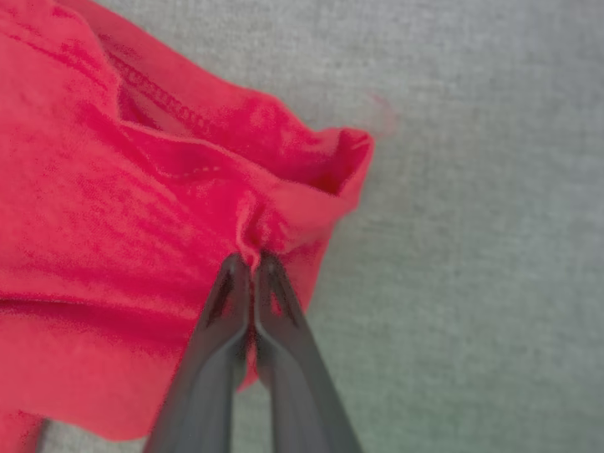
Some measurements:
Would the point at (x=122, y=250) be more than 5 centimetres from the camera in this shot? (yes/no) Yes.
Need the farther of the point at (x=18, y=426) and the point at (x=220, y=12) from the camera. The point at (x=220, y=12).
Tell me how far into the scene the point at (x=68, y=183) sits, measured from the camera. 11.1 centimetres.
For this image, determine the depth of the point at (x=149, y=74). 11.4 centimetres.
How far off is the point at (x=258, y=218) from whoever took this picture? 10.1 centimetres.
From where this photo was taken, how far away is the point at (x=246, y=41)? 11.8 centimetres.
